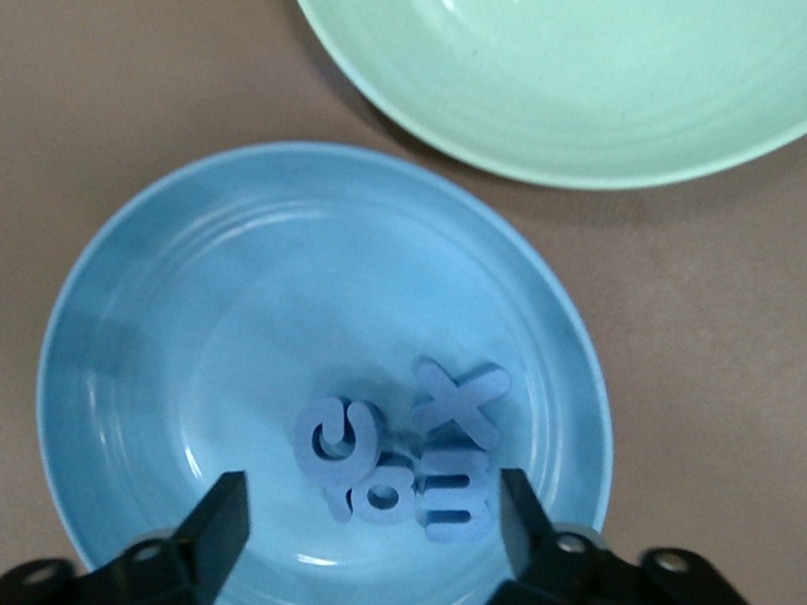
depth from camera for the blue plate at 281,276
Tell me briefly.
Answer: Estimated at 177 millimeters.
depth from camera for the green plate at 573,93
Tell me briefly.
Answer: Estimated at 156 millimeters.
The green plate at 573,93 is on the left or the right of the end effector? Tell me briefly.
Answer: Hmm, right.
